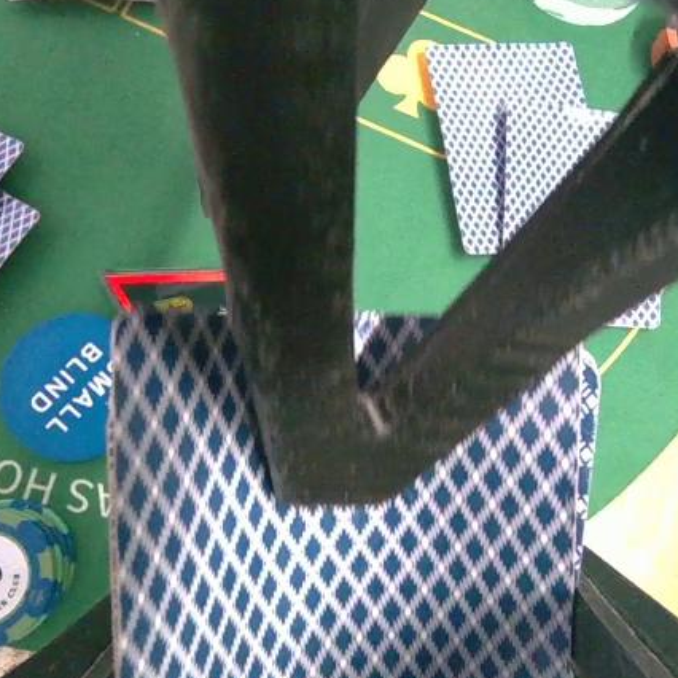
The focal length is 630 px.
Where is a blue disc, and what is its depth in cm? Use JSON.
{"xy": [56, 373], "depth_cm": 20.1}
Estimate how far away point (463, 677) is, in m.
0.069
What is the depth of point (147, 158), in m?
0.222
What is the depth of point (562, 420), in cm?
6.9
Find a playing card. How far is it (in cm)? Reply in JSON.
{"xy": [2, 222], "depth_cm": 20.6}
